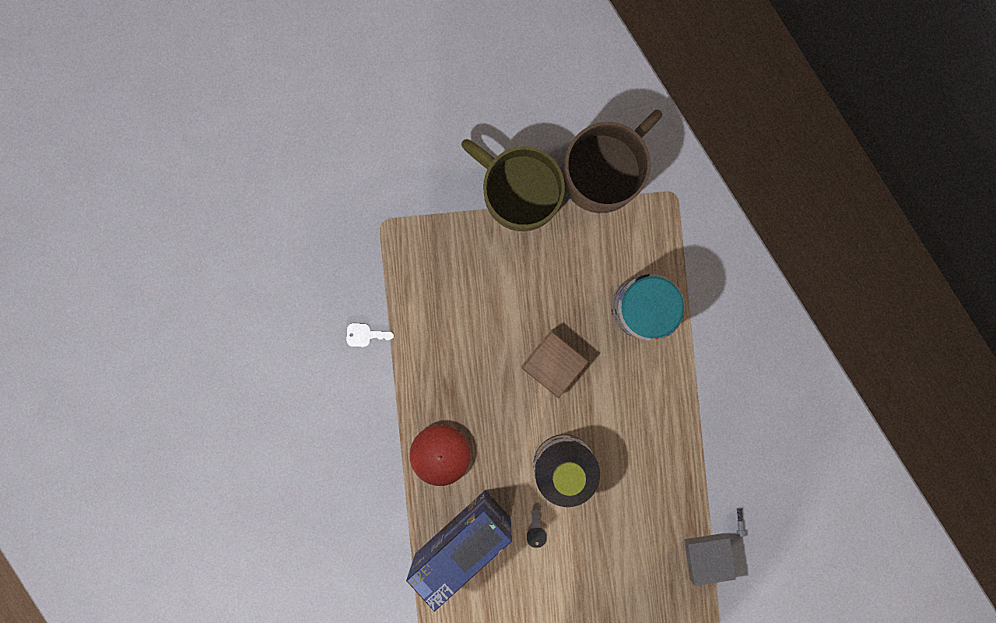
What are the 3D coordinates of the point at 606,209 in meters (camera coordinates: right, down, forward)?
(0.103, -0.097, 1.744)

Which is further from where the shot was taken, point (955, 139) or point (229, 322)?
point (955, 139)

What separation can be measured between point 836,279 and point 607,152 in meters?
0.728

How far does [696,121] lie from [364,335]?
0.793 m

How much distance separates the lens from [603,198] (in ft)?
5.967

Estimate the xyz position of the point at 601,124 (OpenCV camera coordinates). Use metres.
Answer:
(0.096, -0.174, 1.710)

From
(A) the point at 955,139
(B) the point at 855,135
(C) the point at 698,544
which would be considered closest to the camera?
(C) the point at 698,544

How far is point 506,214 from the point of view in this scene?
5.967 feet

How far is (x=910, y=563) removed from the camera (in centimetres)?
182.5

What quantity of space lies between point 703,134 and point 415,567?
3.148ft

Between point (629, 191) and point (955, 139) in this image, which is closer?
point (629, 191)

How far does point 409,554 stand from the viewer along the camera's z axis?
1825 millimetres

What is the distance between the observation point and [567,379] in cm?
177.7

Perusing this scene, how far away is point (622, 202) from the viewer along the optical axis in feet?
5.611

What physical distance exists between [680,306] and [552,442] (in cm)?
18.7

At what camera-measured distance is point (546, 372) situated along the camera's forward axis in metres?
1.777

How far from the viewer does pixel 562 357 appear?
69.96 inches
